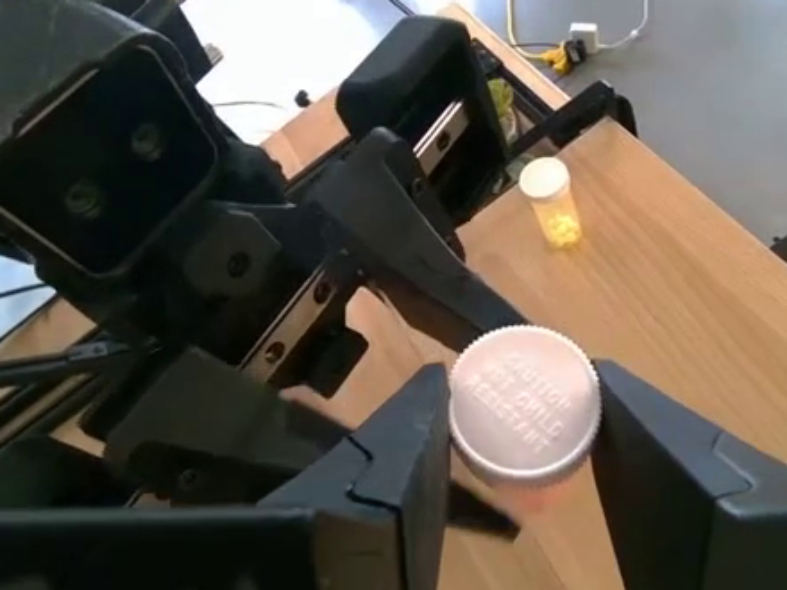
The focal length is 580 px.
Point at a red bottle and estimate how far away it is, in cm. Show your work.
Position in the image: (523, 403)
Endpoints: (524, 326), (524, 483)
Apparent size = 483 − 326 = 157 px
True size ≈ 2.6 cm
Distance = focal length × true size ÷ apparent size = 580 × 2.6 ÷ 157 = 9.6 cm
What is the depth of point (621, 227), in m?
0.349
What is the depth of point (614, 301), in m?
0.330
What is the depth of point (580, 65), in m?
1.742
